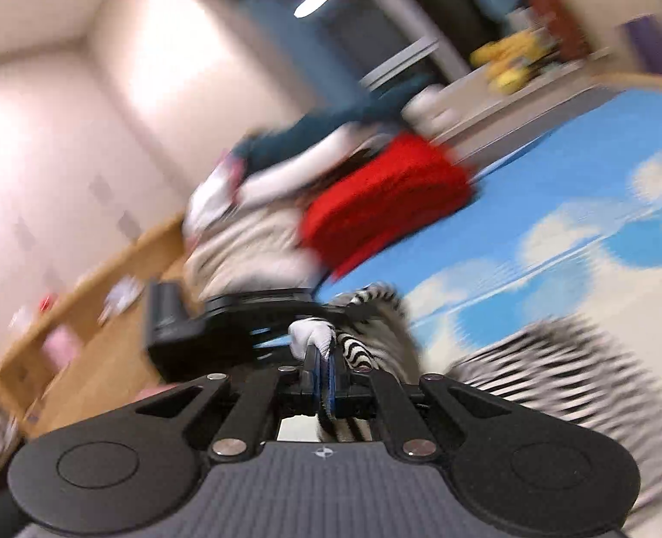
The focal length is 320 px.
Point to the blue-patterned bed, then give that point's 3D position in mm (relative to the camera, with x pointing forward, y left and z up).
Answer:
(565, 196), at (565, -512, 161)

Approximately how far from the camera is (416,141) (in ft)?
3.292

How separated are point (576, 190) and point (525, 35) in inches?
39.29

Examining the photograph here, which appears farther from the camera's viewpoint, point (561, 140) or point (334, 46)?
point (334, 46)

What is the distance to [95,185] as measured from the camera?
136.3 cm

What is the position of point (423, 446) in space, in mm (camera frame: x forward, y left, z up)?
(55, -18, -35)

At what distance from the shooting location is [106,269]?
112.5 centimetres

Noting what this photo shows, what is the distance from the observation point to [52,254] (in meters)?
1.112

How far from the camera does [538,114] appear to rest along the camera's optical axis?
1.042 meters

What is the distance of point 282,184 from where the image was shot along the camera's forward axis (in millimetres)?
1129

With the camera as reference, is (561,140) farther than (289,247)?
No

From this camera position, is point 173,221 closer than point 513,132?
No

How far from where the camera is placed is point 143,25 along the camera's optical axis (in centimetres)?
128.0

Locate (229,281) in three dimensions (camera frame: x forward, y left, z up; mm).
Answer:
(1242, 400, -47)

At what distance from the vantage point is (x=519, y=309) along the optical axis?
1.467 ft

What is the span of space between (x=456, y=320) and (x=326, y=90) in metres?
1.760

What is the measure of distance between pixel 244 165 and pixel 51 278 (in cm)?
105.0

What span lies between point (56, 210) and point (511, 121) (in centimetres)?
213.4
